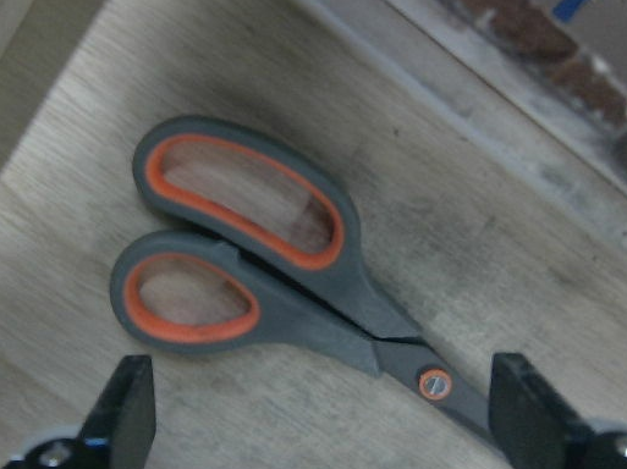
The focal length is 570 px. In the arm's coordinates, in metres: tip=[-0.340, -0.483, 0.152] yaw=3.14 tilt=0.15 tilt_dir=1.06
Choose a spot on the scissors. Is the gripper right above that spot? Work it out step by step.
Scissors: pixel (296, 297)
Going straight down, the gripper lands at: (323, 319)
Gap right in the picture ≈ -0.009 m
Gap up in the picture ≈ 0.007 m
Picture right, in the arm's axes = (cos(yaw), sin(yaw)) = (cos(3.14), sin(3.14)) = (-1.000, 0.002)
Picture up, in the arm's axes = (-sin(yaw), cos(yaw)) = (-0.002, -1.000)
Move = gap right × picture right + gap up × picture up = -0.009 × (-1.000, 0.002) + 0.007 × (-0.002, -1.000) = (0.009, -0.007) m
New position = tip + move = (-0.340, -0.483) + (0.009, -0.007) = (-0.331, -0.490) m
Distance to move = √(0.009² + (-0.007)²) = 0.011 m
Lined up (within 0.02 m)? 0.011 < 0.02, so yes
